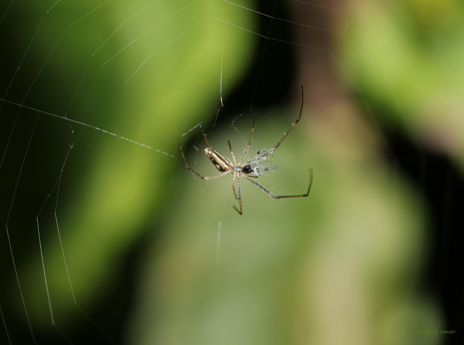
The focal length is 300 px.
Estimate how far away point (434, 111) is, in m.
0.05
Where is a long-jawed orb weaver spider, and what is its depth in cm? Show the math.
Pixel: (249, 165)
Endpoints: (187, 167), (310, 168)
Span in pixels = sqrt((310 - 187)**2 + (168 - 167)**2) = 123 px
True span ~ 2.6 cm
Distance = focal length * true span / span in pixels = 300 * 2.6 / 123 = 6.3 cm
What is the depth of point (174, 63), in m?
0.05
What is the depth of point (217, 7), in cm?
5.0
